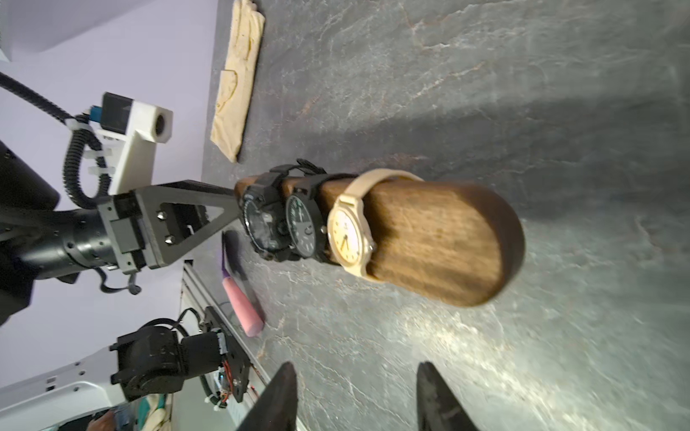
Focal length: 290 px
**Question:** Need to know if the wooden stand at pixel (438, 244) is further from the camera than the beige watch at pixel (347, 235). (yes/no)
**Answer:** no

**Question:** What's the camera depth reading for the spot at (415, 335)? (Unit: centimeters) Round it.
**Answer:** Around 22 cm.

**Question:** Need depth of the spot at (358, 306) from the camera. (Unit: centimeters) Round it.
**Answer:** Roughly 27 cm.

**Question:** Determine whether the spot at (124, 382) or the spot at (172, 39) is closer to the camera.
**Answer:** Closer: the spot at (124, 382)

